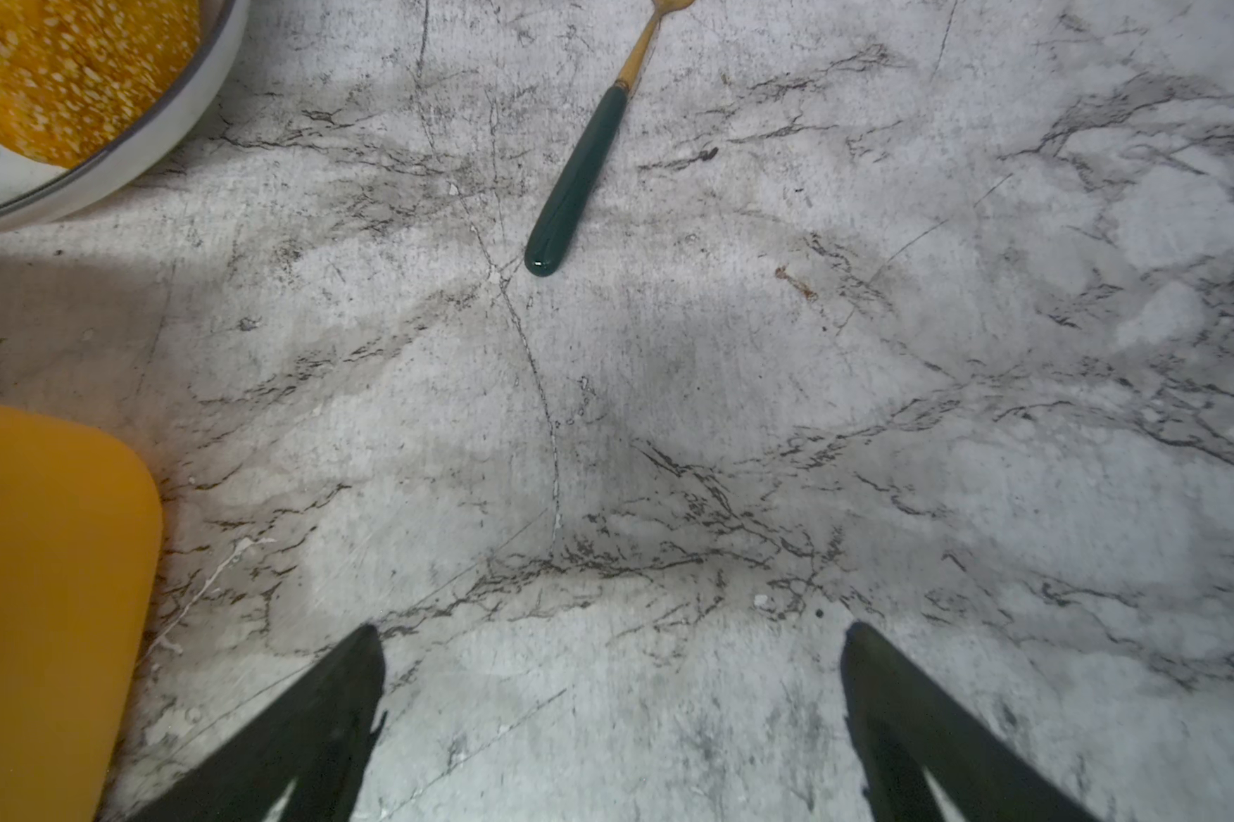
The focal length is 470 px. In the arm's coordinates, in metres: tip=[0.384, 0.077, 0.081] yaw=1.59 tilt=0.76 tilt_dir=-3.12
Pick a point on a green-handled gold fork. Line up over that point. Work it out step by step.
Green-handled gold fork: at (571, 201)
Spot straight below the gripper: (618, 610)
Gap right in the picture ≈ -0.018 m
Gap up in the picture ≈ 0.141 m
Picture right, in the arm's axes = (cos(yaw), sin(yaw)) = (cos(1.59), sin(1.59)) = (-0.019, 1.000)
Picture up, in the arm's axes = (-sin(yaw), cos(yaw)) = (-1.000, -0.019)
Move = gap right × picture right + gap up × picture up = -0.018 × (-0.019, 1.000) + 0.141 × (-1.000, -0.019) = (-0.141, -0.021) m
Target = tip + move = (0.384, 0.077) + (-0.141, -0.021) = (0.243, 0.056) m
Length of the move = √((-0.141)² + (-0.021)²) = 0.143 m
Lined up before moving (within 0.02 m)? 0.143 ≥ 0.02, so no
